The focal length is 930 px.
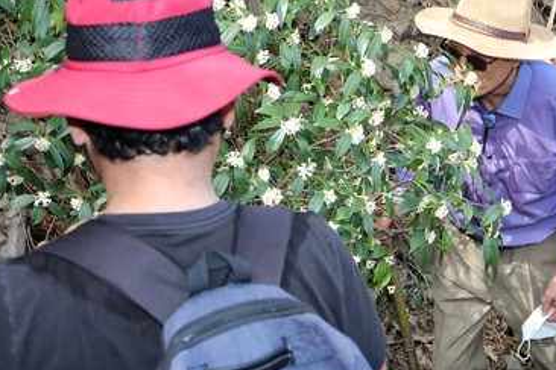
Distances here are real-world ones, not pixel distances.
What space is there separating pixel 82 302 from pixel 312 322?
409mm

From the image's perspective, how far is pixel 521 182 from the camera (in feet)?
14.2

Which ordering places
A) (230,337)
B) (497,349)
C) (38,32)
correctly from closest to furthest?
(230,337), (38,32), (497,349)

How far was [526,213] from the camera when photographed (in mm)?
4421

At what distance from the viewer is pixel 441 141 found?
333cm

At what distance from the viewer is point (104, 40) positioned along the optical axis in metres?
1.77

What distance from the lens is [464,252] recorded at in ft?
15.1

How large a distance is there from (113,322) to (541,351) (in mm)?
3346

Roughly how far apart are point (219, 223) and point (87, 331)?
12.2 inches

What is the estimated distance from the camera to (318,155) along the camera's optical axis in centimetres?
321

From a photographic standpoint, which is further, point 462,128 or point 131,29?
point 462,128

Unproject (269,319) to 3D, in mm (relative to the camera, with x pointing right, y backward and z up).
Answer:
(-14, -1637, -236)

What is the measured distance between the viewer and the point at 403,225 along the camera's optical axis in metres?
5.06

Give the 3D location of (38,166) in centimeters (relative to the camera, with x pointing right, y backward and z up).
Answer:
(-106, -419, 8)

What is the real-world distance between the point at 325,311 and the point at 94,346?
460 millimetres

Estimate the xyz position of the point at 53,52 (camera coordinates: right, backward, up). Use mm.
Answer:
(-682, -2868, 405)

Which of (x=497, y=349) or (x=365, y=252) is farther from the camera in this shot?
(x=497, y=349)

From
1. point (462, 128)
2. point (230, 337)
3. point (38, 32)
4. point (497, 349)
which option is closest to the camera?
point (230, 337)

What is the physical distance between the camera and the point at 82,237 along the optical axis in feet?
5.60

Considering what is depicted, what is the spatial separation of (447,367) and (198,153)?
312cm

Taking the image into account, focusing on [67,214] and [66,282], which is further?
[67,214]

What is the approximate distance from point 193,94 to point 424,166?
1.74 m

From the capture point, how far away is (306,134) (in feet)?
10.2
